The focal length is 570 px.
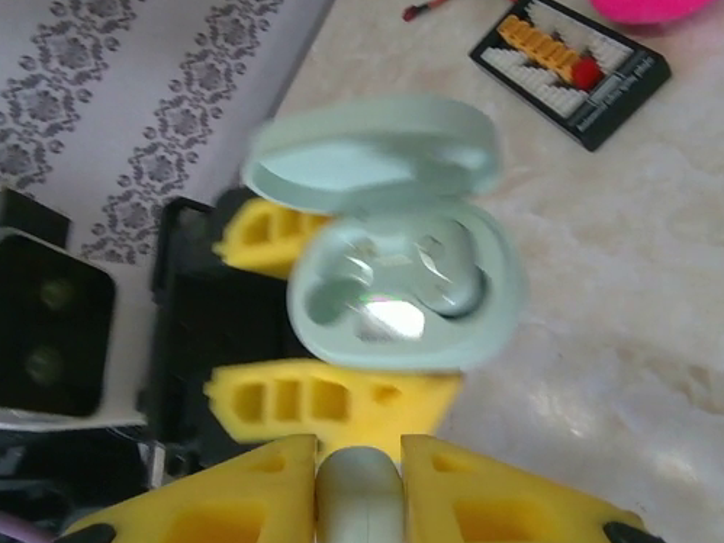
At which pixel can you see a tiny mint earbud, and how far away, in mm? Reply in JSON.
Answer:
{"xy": [359, 539], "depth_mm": 85}

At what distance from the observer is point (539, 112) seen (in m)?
0.40

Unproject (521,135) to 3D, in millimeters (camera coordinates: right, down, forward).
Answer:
(115, -98, 408)

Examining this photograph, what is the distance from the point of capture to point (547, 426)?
0.33 m

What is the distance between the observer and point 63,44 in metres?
0.54

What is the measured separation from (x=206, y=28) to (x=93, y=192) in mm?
221

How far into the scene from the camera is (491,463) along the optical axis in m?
0.08

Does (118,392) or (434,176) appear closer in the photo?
(434,176)

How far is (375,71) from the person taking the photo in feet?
1.82

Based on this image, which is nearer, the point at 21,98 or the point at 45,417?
the point at 45,417

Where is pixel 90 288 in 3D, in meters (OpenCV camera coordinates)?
(-0.073, 0.004, 0.152)

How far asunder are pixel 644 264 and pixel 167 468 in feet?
0.89

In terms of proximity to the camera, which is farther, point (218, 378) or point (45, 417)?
point (218, 378)

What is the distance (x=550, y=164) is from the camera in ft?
1.26

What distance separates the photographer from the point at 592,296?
335 millimetres

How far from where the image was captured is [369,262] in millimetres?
143

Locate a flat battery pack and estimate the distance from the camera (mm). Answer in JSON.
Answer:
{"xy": [572, 67], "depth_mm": 373}

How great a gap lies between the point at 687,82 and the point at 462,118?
0.30m

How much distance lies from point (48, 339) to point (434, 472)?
104 millimetres
